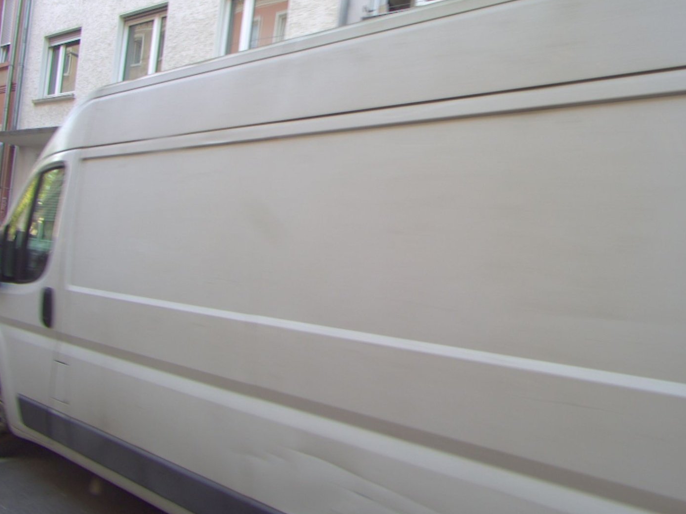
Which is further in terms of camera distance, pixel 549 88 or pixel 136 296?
pixel 136 296

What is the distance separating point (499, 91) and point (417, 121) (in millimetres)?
235

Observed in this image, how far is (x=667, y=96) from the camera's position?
98 cm

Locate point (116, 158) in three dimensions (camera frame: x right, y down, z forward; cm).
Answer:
(-114, -48, 257)

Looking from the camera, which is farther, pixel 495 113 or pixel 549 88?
pixel 495 113

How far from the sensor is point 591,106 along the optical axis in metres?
1.29

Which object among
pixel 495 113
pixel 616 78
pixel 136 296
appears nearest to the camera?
pixel 616 78

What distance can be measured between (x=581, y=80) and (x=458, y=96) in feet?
0.97

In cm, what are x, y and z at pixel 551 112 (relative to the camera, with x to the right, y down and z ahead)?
(48, -32, 112)

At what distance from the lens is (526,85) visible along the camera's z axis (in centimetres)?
113

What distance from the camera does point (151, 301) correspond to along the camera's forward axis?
7.44ft

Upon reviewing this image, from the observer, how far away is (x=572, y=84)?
1095 millimetres

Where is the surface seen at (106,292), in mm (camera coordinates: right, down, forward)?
(-1176, 171, 2496)

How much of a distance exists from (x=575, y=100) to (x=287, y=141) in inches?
41.8

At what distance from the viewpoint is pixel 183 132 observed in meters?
2.27

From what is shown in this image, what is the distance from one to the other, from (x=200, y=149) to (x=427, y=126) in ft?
4.08

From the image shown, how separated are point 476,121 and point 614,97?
37 centimetres

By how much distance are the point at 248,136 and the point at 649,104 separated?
1.45 m

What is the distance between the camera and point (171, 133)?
2317 millimetres

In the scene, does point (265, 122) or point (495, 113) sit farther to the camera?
point (265, 122)

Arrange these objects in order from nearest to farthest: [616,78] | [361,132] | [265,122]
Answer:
[616,78]
[361,132]
[265,122]

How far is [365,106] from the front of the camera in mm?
1578

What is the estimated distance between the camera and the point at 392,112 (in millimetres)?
1659
